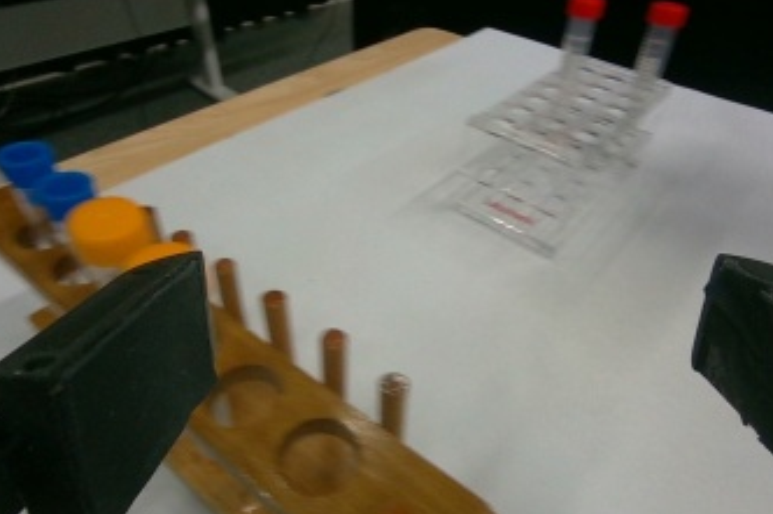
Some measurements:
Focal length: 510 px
<question>If the arm picks up objects in order from the left of the image to the right, which does it grab first, the red cap at (585, 3) or the orange cap at (108, 224)?</question>
<answer>the orange cap</answer>
<question>If a sheet were pulled sideways across the picture so it covered the red cap at (585, 3) before the orange cap at (108, 224), which side would it come from, right or left?</question>
<answer>right</answer>
<question>To touch the orange cap at (108, 224), would the camera have to travel farther than the red cap at (585, 3) is from it?</question>
<answer>no</answer>
<question>If both were identical tools, which would look smaller to this wrist camera, the red cap at (585, 3) or the orange cap at (108, 224)?</question>
<answer>the red cap</answer>
